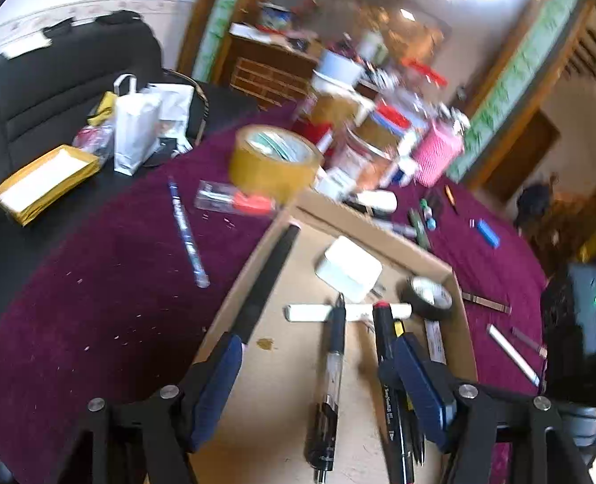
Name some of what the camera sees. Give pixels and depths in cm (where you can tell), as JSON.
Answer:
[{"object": "brown tape roll", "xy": [274, 158]}, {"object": "blue pen", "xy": [187, 236], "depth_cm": 22.4}, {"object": "blue lighter", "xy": [487, 232], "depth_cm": 52.2}, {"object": "shallow cardboard tray", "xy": [272, 382], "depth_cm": 16.2}, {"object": "black sofa", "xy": [54, 98]}, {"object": "clear black pen", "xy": [332, 391]}]

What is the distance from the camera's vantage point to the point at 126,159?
0.68 meters

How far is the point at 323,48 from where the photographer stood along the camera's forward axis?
3.616 ft

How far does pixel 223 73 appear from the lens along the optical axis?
1.19 metres

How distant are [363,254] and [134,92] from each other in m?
0.85

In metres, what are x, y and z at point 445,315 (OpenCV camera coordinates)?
(0.148, 0.073, 0.241)

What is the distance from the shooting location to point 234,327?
0.560 ft

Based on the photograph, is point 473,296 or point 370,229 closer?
point 370,229

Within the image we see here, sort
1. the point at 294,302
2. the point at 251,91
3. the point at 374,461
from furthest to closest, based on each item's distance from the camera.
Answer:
the point at 251,91, the point at 294,302, the point at 374,461

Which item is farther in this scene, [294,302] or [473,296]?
[473,296]

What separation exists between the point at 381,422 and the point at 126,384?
0.18m

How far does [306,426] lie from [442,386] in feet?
0.36

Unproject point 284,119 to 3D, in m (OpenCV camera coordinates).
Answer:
(-0.030, -0.248, 0.514)

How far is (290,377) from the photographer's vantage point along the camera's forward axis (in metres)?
0.17

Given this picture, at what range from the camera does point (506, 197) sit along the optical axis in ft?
13.21

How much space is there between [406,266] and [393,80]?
1.12 metres

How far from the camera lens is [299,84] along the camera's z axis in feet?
3.76

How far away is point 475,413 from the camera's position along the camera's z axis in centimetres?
5.6
